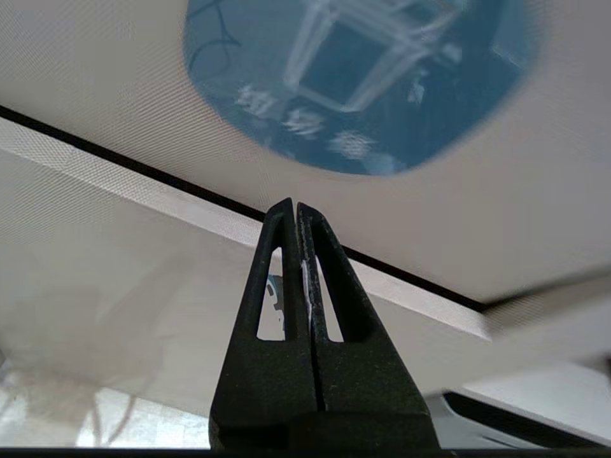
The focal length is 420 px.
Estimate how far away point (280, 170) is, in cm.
16.0
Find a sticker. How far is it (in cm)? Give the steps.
Location: (360, 76)
Edge pixels: (194, 88), (515, 88)
Apparent size = 515 - 194 = 321 px
Physical size ≈ 9.2 cm
Depth = focal length * physical size / apparent size = 420 * 9.2 / 321 = 12.0 cm
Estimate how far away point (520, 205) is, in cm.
14.9
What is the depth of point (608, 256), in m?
0.164
